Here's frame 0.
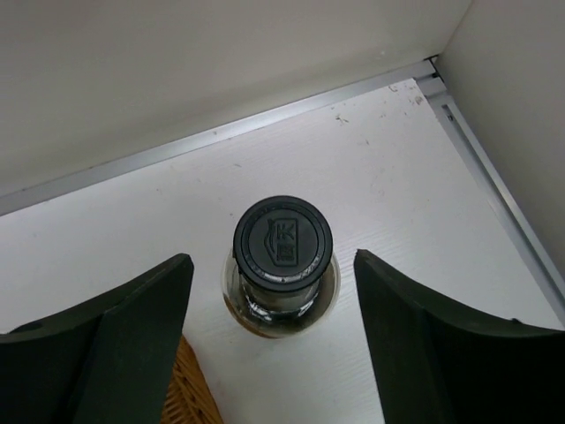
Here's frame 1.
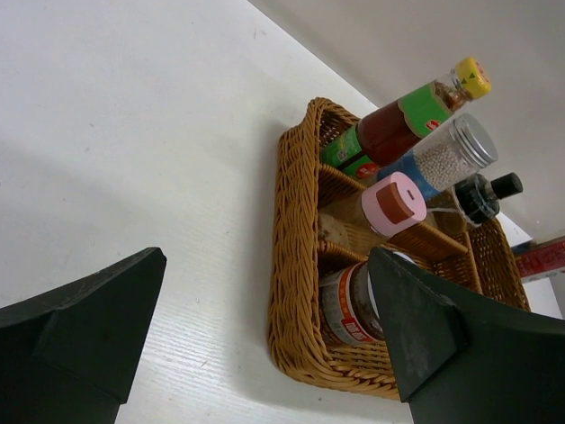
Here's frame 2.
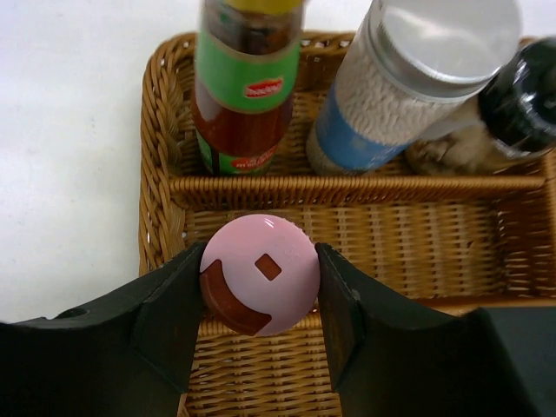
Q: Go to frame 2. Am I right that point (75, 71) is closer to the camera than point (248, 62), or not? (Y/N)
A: N
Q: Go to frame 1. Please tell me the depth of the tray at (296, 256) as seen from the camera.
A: The range from the camera to the tray at (296, 256) is 28.5 centimeters.
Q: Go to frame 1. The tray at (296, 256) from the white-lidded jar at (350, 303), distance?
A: Measured point to point, the tray at (296, 256) and the white-lidded jar at (350, 303) are 5.6 centimeters apart.
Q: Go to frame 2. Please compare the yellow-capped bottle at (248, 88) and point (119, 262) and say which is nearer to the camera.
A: Of the yellow-capped bottle at (248, 88) and point (119, 262), the shallower in depth is the yellow-capped bottle at (248, 88).
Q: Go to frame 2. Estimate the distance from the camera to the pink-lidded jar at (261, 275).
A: The pink-lidded jar at (261, 275) sits 12.3 centimeters from the camera.
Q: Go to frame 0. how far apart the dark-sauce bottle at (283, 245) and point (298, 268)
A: A string stretched from the dark-sauce bottle at (283, 245) to point (298, 268) would measure 0.9 centimeters.
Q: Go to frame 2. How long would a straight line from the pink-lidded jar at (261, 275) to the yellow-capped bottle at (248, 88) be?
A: A straight line from the pink-lidded jar at (261, 275) to the yellow-capped bottle at (248, 88) would be 7.1 centimeters long.
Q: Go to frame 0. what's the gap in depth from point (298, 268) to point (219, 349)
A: Relative to point (298, 268), point (219, 349) is further back by 21.7 centimeters.
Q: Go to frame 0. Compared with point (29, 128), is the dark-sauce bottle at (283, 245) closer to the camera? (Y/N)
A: Y
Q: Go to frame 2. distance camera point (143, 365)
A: The distance between the lens and point (143, 365) is 8.0 centimeters.
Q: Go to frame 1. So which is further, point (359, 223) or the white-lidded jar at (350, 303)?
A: Ranking point (359, 223) and the white-lidded jar at (350, 303) by depth, the farther comes out as point (359, 223).
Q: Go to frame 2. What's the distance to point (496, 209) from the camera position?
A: Relative to the camera, point (496, 209) sits at a depth of 27.4 centimeters.
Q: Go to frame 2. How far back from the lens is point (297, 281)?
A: The estimated depth of point (297, 281) from the camera is 12.5 centimeters.
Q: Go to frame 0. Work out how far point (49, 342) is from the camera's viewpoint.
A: Point (49, 342) appears at a camera distance of 6.0 centimeters.
